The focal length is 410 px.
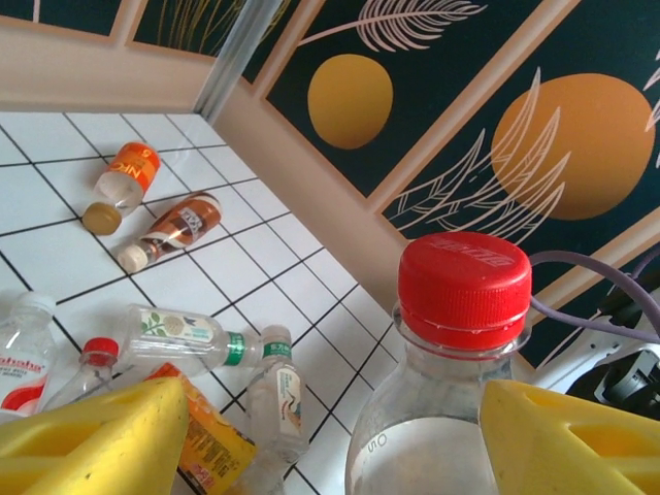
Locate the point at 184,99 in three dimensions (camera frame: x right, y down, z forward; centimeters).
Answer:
(-30.8, -32.1, 86.7)

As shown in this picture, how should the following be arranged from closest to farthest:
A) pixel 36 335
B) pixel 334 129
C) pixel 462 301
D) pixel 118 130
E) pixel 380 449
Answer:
pixel 462 301, pixel 380 449, pixel 36 335, pixel 118 130, pixel 334 129

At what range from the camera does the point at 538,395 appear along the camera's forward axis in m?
0.080

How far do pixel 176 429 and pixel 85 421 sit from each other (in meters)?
0.022

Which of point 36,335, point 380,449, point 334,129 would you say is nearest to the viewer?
point 380,449

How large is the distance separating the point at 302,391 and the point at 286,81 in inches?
24.11

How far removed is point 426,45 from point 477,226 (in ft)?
1.086

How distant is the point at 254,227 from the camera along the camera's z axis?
0.725m

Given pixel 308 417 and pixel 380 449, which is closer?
pixel 380 449

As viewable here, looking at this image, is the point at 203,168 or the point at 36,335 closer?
the point at 36,335

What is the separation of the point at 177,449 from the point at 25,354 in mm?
312

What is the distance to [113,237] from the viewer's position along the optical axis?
0.524 meters

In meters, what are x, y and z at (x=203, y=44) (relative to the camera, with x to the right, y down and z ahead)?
(-0.242, -0.400, 0.789)

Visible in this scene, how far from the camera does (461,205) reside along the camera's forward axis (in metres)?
0.752

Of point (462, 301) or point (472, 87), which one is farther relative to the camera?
point (472, 87)

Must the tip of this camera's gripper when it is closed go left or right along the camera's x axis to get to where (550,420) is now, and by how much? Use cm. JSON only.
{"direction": "right", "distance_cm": 3.7}

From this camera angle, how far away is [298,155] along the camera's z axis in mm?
869

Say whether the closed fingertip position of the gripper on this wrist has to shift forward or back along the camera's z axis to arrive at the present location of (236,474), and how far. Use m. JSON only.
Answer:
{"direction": "forward", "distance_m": 0.266}

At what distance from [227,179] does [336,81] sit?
28.5cm

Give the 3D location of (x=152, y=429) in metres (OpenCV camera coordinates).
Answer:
(-0.034, 0.034, 0.078)

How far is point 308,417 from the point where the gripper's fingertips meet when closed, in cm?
46.6

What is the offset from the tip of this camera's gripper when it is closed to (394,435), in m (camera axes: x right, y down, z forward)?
(0.017, 0.016, 0.016)

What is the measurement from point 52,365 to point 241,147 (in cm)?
67.0

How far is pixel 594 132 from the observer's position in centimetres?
63.0

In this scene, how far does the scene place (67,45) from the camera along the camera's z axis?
59.0 cm

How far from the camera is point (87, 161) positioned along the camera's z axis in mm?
583

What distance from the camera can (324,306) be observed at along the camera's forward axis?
69.5 cm
